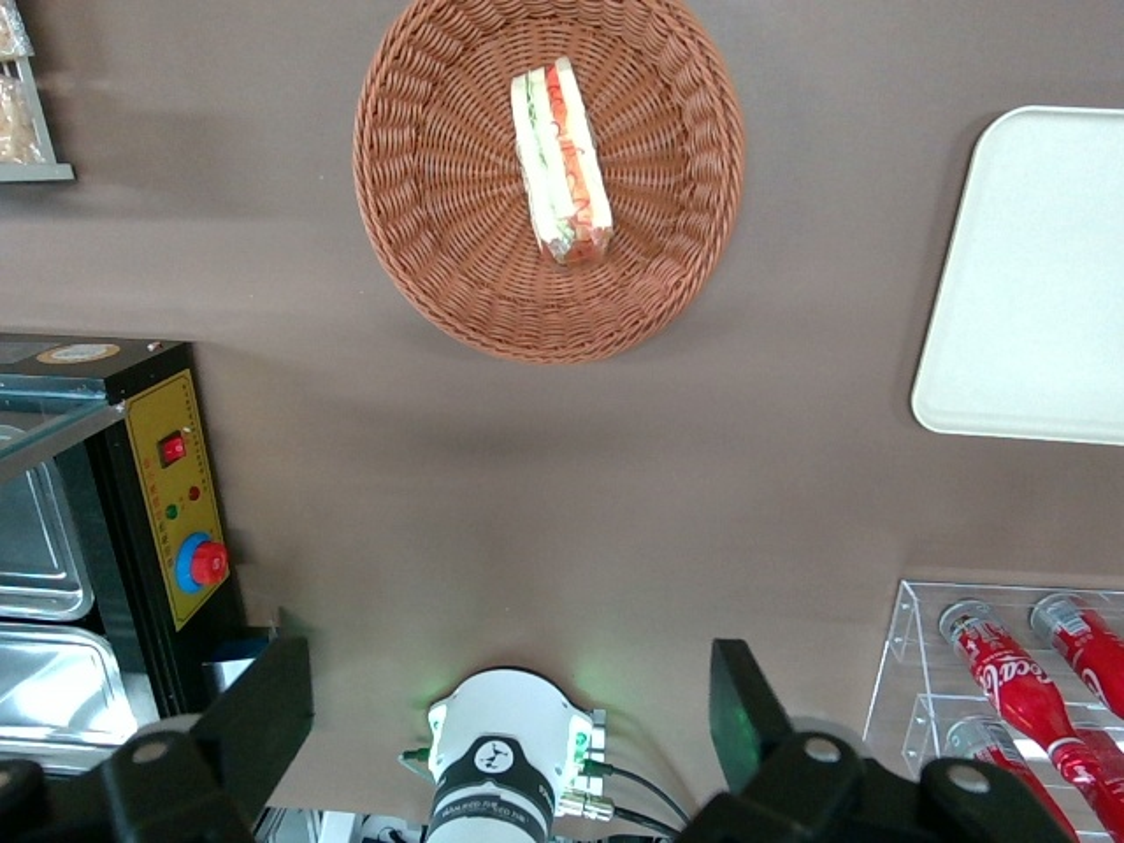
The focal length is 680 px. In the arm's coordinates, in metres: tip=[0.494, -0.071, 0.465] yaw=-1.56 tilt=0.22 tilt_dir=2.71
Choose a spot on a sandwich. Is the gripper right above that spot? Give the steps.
Sandwich: at (559, 162)
Going straight down, the gripper lands at: (596, 307)
Error right in the picture ≈ -0.023 m
Error up in the picture ≈ 0.114 m
Picture right, in the arm's axes = (cos(yaw), sin(yaw)) = (cos(-1.56), sin(-1.56)) = (0.011, -1.000)
Picture up, in the arm's axes = (-sin(yaw), cos(yaw)) = (1.000, 0.011)
Move = error right × picture right + error up × picture up = -0.023 × (0.011, -1.000) + 0.114 × (1.000, 0.011) = (0.114, 0.024) m
Target = tip + move = (0.494, -0.071) + (0.114, 0.024) = (0.608, -0.047) m
Length of the move = √(0.114² + 0.024²) = 0.116 m
Lined up (within 0.02 m)? 0.116 ≥ 0.02, so no
